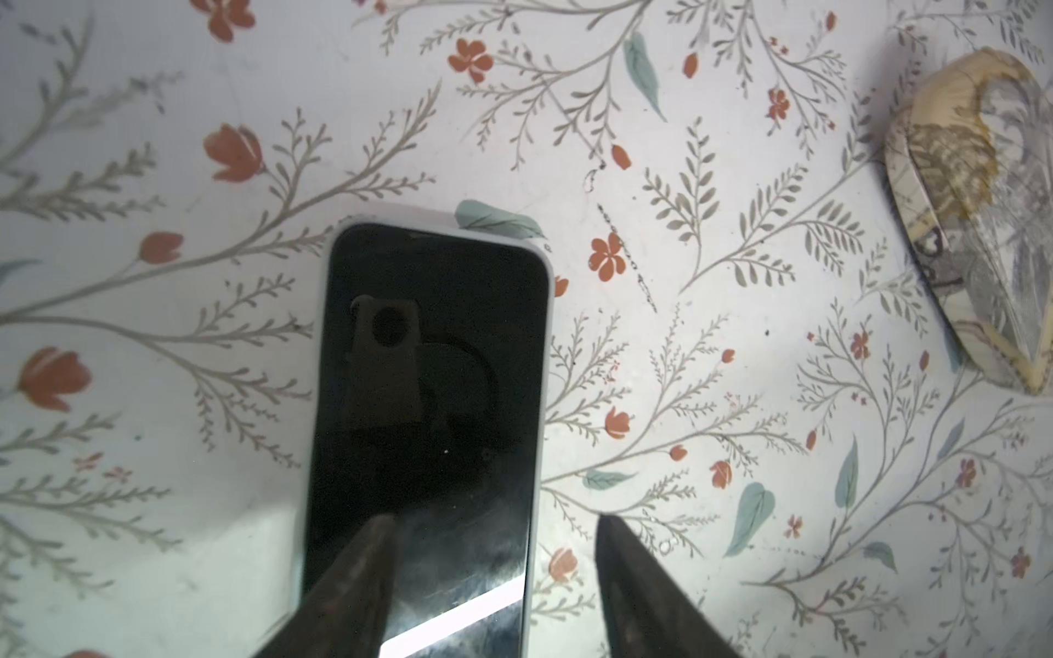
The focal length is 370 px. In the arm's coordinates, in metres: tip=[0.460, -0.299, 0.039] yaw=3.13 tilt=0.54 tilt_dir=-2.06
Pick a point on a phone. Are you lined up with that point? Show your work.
Phone: pixel (429, 423)
Where the gripper would land: (483, 497)
Error right in the picture: about -0.016 m
Error up in the picture: about 0.023 m
Picture right, in the arm's axes = (cos(yaw), sin(yaw)) = (cos(3.13), sin(3.13)) = (-1.000, 0.012)
Picture up, in the arm's axes = (-sin(yaw), cos(yaw)) = (-0.012, -1.000)
Move = error right * picture right + error up * picture up = -0.016 * (-1.000, 0.012) + 0.023 * (-0.012, -1.000) = (0.016, -0.023) m
Target = tip + move = (0.460, -0.299) + (0.016, -0.023) = (0.476, -0.322) m
Distance to move = sqrt(0.016^2 + (-0.023)^2) = 0.028 m
Lined up (within 0.02 m)? 0.028 >= 0.02, so no
